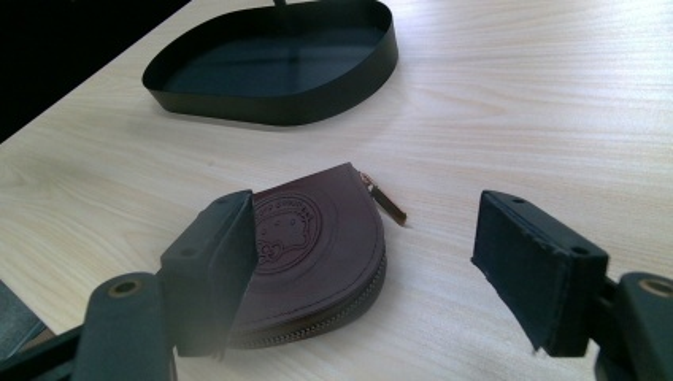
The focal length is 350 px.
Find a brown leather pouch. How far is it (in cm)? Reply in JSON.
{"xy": [316, 283], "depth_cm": 15.3}
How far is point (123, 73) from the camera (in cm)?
49.7
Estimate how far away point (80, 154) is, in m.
0.370
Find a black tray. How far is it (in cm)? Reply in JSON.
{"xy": [278, 65], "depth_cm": 35.4}
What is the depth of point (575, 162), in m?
0.183
